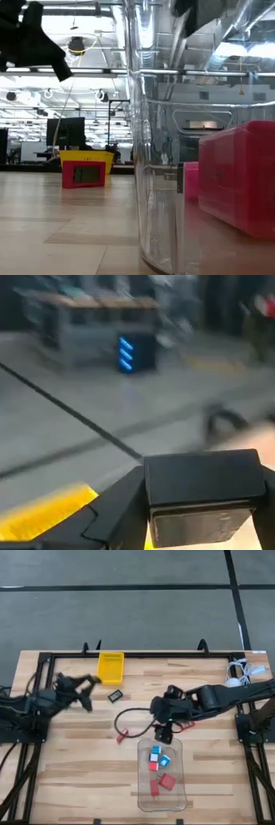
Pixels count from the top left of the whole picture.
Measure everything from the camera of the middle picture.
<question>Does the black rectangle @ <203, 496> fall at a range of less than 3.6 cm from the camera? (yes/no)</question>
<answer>No</answer>
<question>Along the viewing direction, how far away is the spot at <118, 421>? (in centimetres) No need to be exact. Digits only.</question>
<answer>288</answer>
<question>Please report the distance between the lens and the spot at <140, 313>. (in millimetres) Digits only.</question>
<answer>4198</answer>
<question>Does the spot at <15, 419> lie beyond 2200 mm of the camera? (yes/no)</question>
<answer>Yes</answer>
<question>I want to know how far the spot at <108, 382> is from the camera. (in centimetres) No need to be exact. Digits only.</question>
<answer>383</answer>
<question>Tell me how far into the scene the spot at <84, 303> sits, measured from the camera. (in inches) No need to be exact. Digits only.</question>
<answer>146</answer>
